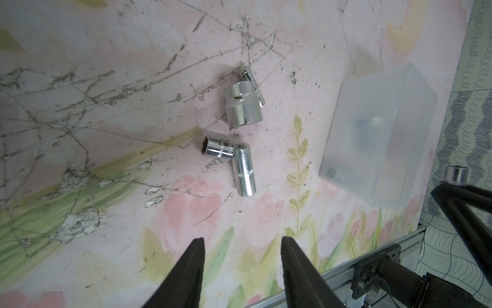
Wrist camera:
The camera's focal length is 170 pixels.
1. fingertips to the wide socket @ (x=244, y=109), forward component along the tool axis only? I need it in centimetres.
7.8 centimetres
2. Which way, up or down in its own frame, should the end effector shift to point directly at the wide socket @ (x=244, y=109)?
Up
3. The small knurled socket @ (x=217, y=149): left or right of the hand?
Left
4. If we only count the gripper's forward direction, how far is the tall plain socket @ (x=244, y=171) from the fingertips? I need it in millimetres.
74 millimetres
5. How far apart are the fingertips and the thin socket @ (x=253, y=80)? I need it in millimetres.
127 millimetres
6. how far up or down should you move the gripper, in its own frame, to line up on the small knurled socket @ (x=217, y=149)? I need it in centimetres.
2.2 centimetres up
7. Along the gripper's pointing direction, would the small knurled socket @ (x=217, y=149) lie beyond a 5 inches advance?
Nope
